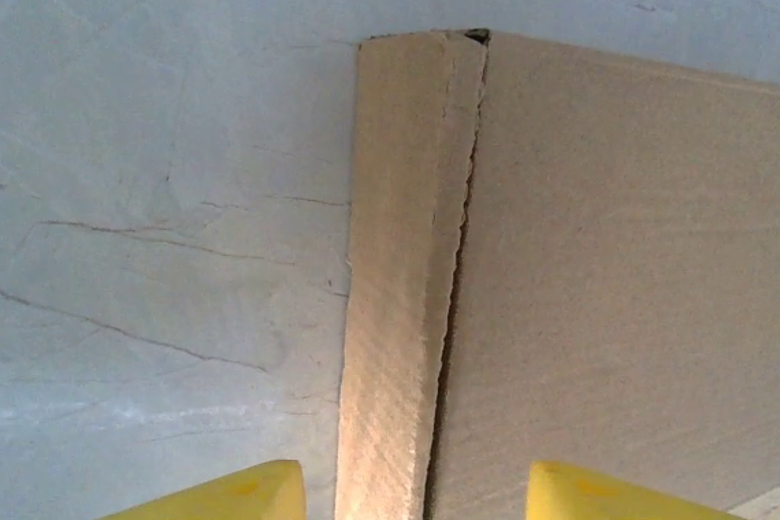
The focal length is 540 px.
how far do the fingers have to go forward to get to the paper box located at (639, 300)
Close to 4.3 centimetres.

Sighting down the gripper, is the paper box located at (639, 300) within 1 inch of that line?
nope

